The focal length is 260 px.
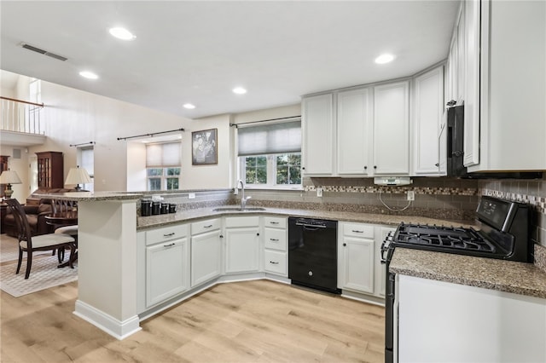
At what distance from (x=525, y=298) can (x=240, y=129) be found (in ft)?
12.7

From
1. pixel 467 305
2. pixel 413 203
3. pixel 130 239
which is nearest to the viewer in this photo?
pixel 467 305

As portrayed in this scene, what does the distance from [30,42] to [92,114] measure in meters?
5.31

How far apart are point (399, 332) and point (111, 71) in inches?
126

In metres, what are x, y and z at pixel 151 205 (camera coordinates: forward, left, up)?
(2.98, 1.38, -0.28)

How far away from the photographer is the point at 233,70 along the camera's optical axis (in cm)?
267

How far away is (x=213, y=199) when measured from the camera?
4.00m

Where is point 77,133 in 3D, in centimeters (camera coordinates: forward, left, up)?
(706, 527, 130)

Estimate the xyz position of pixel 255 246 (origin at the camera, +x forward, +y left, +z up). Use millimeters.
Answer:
(3354, 223, -834)

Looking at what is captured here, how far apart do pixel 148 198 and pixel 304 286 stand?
211 centimetres

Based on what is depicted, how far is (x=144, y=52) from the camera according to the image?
2273 mm

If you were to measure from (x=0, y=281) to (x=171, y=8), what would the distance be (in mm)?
3958

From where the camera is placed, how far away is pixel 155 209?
302 cm

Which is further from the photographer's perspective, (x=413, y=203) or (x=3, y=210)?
(x=3, y=210)

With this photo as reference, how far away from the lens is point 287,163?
13.3 feet

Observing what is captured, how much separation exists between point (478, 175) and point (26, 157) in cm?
1179

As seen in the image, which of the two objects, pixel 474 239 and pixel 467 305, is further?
pixel 474 239

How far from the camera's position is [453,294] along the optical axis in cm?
117

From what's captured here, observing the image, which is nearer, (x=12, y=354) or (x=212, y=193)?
(x=12, y=354)

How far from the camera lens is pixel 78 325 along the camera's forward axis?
2311mm

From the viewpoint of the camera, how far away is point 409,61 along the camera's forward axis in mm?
2465

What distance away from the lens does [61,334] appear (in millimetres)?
2174

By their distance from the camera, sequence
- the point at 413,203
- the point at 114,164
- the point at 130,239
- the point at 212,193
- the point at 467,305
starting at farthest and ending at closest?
the point at 114,164 → the point at 212,193 → the point at 413,203 → the point at 130,239 → the point at 467,305
